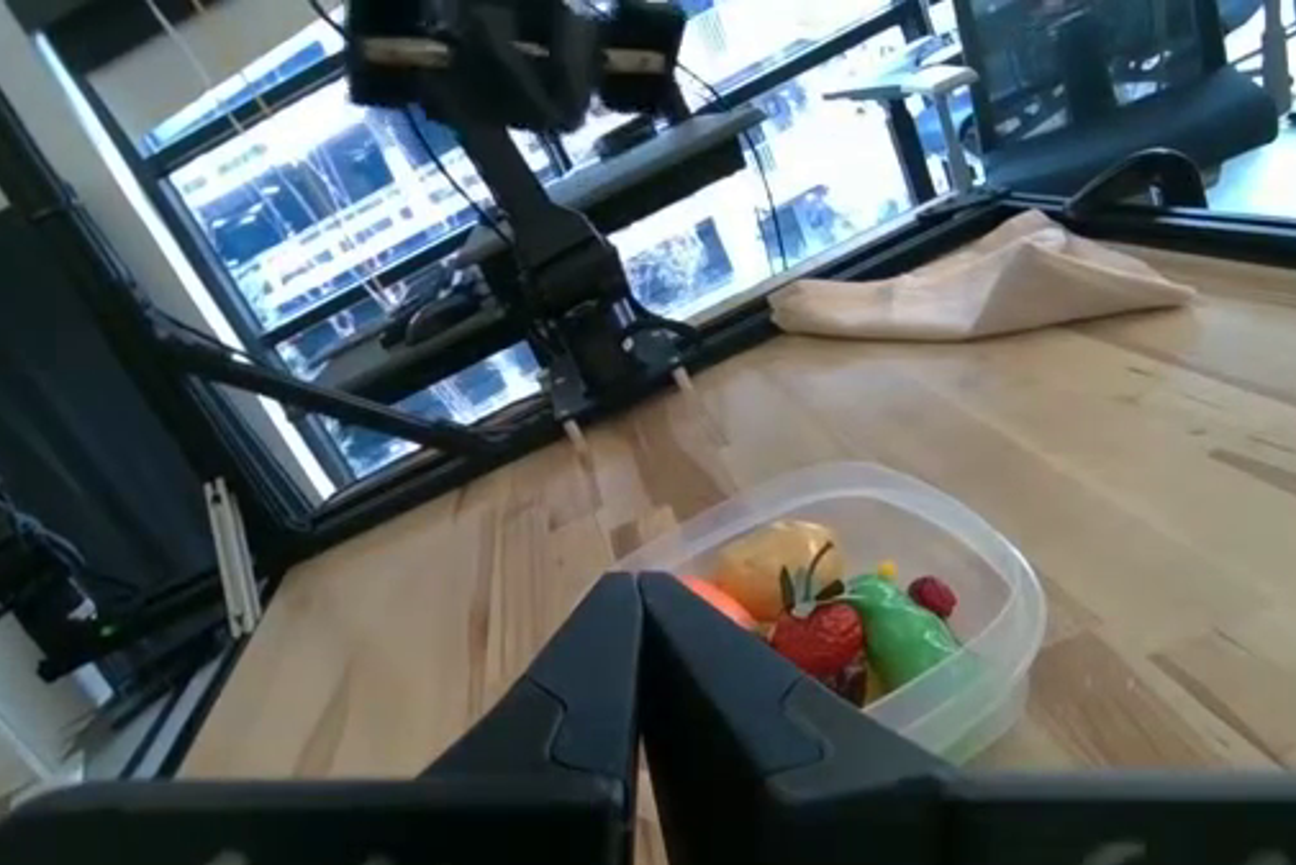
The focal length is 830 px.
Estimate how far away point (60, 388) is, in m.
2.604
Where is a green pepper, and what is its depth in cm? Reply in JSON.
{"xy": [904, 632], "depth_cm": 29.0}
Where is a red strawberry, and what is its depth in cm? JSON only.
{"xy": [814, 640], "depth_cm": 29.8}
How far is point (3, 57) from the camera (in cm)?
291.4
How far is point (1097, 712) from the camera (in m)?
0.276
